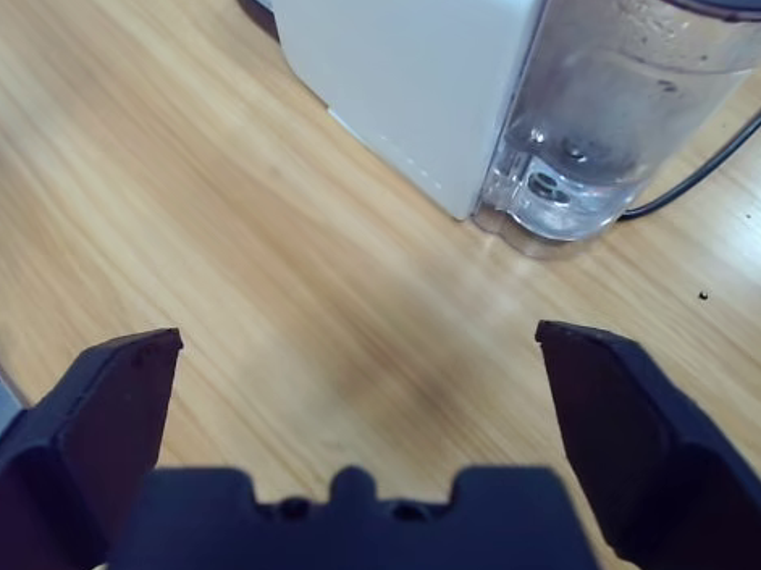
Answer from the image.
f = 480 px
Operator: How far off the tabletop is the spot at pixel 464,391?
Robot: It's 0.0 cm up.
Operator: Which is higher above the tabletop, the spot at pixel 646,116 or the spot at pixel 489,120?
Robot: The spot at pixel 646,116 is higher.
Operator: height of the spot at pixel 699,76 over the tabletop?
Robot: It's 14.3 cm up.
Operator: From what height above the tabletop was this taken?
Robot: It's 27.5 cm up.
